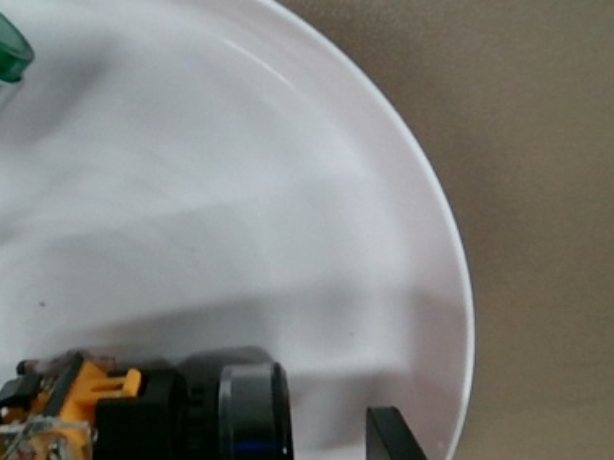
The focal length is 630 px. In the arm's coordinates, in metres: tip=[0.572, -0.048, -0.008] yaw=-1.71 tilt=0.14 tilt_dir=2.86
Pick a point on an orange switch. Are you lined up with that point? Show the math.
Orange switch: pixel (136, 457)
Spot straight below the gripper: (180, 420)
Gap right in the picture ≈ -0.007 m
Gap up in the picture ≈ 0.011 m (measured parallel to the ground, though from here the point appears below the landing spot)
Picture right, in the arm's axes = (cos(yaw), sin(yaw)) = (cos(-1.71), sin(-1.71)) = (-0.139, -0.990)
Picture up, in the arm's axes = (-sin(yaw), cos(yaw)) = (0.990, -0.139)
Move = gap right × picture right + gap up × picture up = -0.007 × (-0.139, -0.990) + 0.011 × (0.990, -0.139) = (0.012, 0.005) m
New position = tip + move = (0.572, -0.048) + (0.012, 0.005) = (0.584, -0.043) m
Length of the move = √(0.012² + 0.005²) = 0.013 m
Lined up (within 0.02 m)? 0.013 < 0.02, so yes
